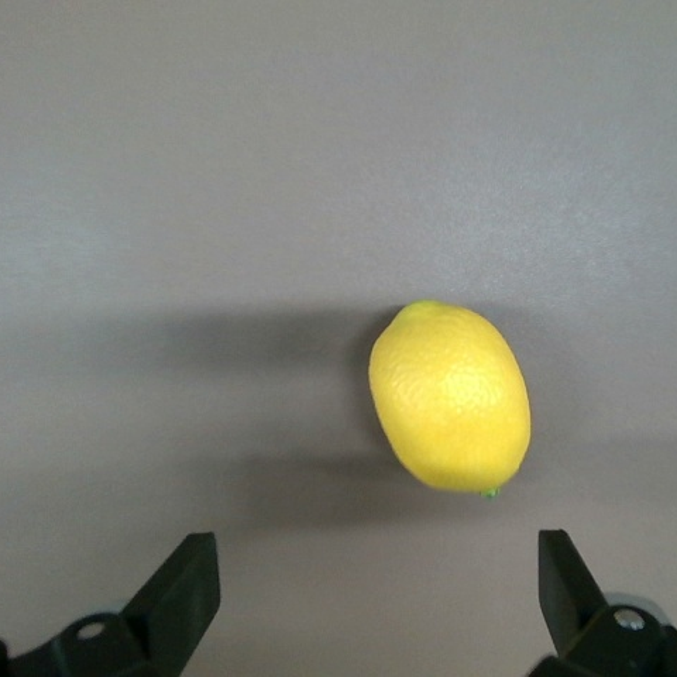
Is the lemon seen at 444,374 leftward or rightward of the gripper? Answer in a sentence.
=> The lateral correction needed for the lemon seen at 444,374 is to the right.
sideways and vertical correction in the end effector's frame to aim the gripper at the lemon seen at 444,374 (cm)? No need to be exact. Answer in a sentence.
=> Aligning the claw with the lemon seen at 444,374 in the end effector's frame takes 2cm right and 4cm up.
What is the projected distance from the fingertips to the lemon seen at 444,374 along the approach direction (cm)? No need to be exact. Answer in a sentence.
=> Only counting the approach direction, the lemon seen at 444,374 is forward of the fingertip plane by 5cm.
